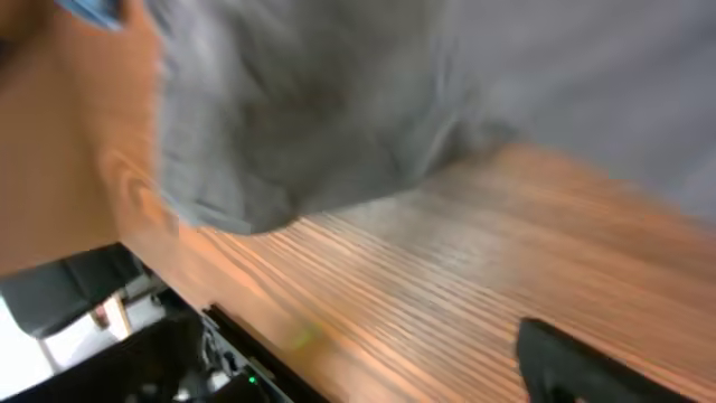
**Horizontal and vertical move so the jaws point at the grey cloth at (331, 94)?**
2 cm to the left / 4 cm up

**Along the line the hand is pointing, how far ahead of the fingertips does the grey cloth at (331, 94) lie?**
17 cm

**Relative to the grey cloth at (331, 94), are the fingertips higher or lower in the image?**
lower

